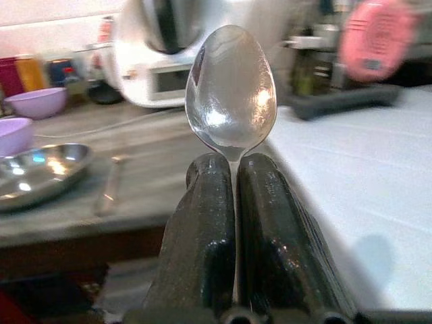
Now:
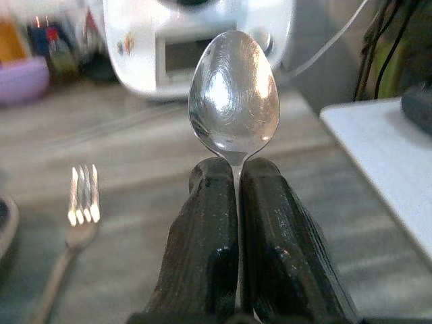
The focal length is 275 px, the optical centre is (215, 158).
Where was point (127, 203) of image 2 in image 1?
[144, 147]
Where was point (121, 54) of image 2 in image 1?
[125, 80]
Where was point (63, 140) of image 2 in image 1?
[92, 131]
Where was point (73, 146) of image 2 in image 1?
[100, 133]
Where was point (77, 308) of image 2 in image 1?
[133, 171]
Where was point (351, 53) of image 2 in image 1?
[280, 85]
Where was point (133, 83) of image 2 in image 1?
[134, 98]
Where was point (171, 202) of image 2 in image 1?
[167, 145]
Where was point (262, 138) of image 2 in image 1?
moved
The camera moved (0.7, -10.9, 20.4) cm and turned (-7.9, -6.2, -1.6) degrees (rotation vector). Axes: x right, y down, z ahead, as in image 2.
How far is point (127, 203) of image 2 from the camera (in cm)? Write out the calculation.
In image 1: (144, 147)
Lens distortion: small
With the camera's turn undone = (144, 147) rotated by (7.9, 6.2, 1.6) degrees = (175, 108)
Shift in y = 108 - 203 = -95 px
Pixels from centre = 108 - 158 = -50 px
Depth = (focal length * move down - pixels from centre * move ahead) / shift = (275 * (-10.9) - (-50) * 20.4) / (-95) = (-2997.5 - (-1020)) / (-95) = -1977.5 / (-95) = 20.8 cm
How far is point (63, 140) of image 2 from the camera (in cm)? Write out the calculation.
In image 1: (92, 131)
Lens distortion: small
With the camera's turn undone = (92, 131) rotated by (7.9, 6.2, 1.6) degrees = (125, 91)
Shift in x = 125 - 63 = 62 px
Pixels from centre = 125 - 215 = -90 px
Depth = (focal length * move right - pixels from centre * move ahead) / shift = (275 * 0.7 - (-90) * 20.4) / 62 = (192.5 - (-1836)) / 62 = 2028.5 / 62 = 32.7 cm
